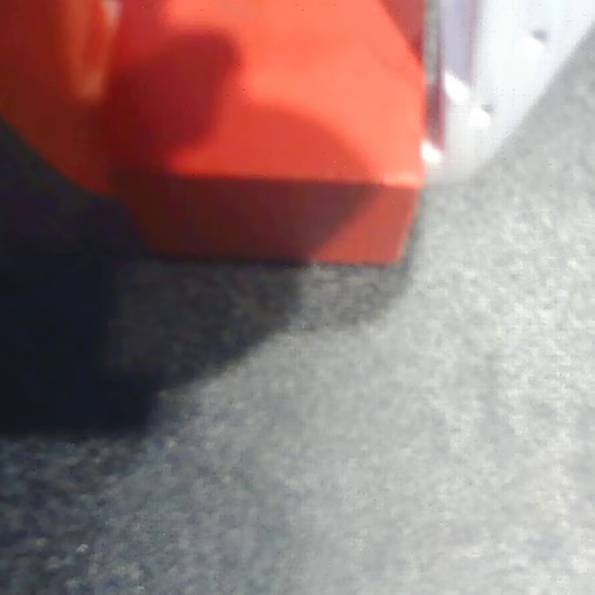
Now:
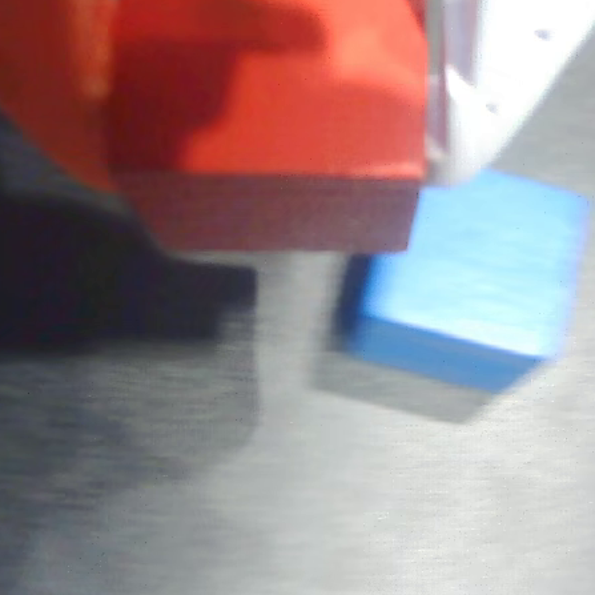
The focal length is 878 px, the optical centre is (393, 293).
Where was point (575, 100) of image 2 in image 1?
out of view
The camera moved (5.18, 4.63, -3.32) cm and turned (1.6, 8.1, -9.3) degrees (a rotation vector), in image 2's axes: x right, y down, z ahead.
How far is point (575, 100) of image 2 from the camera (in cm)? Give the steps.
In image 1: out of view, so can't triangulate
Estimated depth: about 17.1 cm
